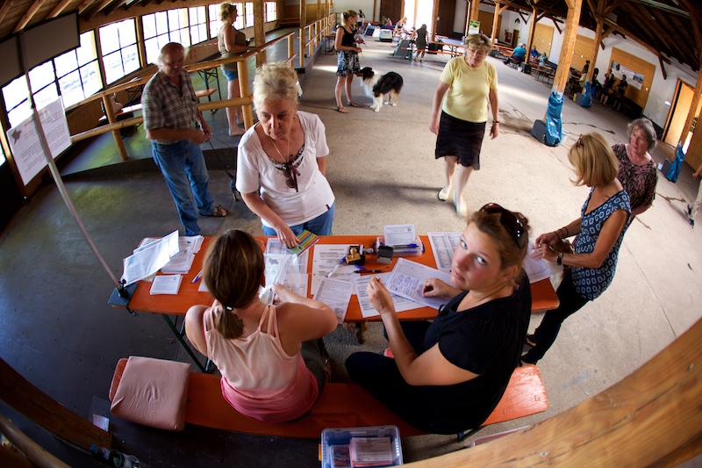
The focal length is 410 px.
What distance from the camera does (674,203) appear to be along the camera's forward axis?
5309 millimetres

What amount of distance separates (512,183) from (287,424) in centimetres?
404

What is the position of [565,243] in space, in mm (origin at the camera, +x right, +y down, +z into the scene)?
(1281, 58, 2449)

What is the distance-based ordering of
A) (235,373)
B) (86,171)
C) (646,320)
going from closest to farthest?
1. (235,373)
2. (646,320)
3. (86,171)

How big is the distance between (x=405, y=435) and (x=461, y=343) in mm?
717

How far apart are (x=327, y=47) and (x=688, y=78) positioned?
9.54m

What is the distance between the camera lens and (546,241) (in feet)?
7.85

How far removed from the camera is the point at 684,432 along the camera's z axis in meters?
0.42

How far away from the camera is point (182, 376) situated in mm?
1987

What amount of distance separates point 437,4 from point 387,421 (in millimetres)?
19894

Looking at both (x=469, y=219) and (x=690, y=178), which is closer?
(x=469, y=219)

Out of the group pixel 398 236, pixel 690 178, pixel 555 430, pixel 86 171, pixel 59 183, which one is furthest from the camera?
pixel 690 178

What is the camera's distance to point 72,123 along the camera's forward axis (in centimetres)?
766

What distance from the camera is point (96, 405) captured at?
214 centimetres

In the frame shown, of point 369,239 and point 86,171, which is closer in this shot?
point 369,239

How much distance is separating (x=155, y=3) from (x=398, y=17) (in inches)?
709

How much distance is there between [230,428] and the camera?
190cm

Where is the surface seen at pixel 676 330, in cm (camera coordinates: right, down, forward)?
(242, 72, 305)

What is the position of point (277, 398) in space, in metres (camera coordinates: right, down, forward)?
(-0.30, 0.68, 1.69)

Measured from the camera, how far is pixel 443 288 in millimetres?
2072

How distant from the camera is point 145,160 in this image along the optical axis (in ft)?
17.3

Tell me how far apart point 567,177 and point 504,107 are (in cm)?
333
